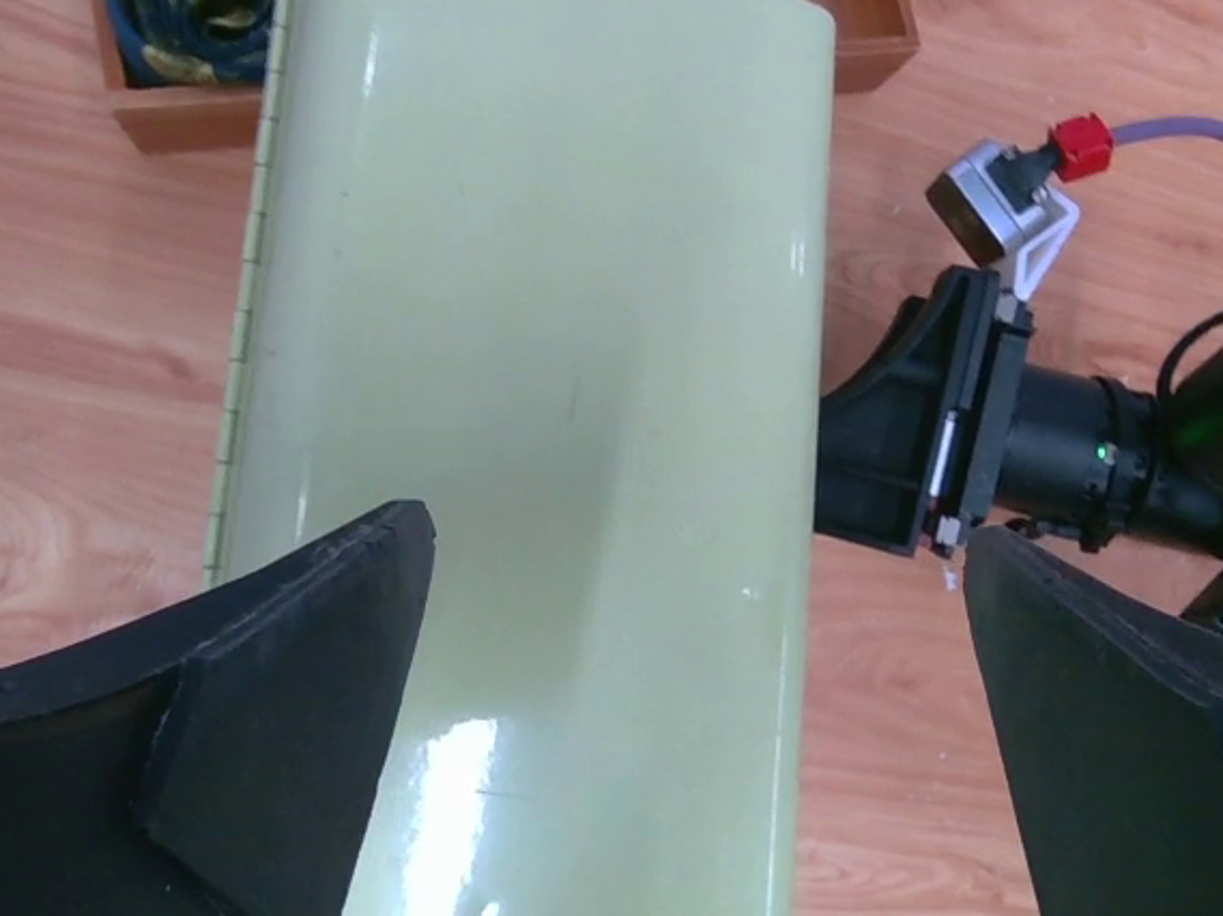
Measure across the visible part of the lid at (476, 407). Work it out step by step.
True size ≈ 14.4 cm
Opposite edges: (229, 394), (815, 427)
Size in the image = √((815 - 229)² + (427 - 394)²) = 587 px
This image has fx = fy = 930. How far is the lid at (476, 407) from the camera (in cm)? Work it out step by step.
Depth = focal length × true size / size in the image = 930 × 14.4 / 587 = 22.8 cm
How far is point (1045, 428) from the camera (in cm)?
31.8
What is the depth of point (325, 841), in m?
0.110
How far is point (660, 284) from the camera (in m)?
0.238
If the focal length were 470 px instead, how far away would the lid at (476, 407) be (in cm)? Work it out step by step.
Depth = focal length × true size / size in the image = 470 × 14.4 / 587 = 11.5 cm
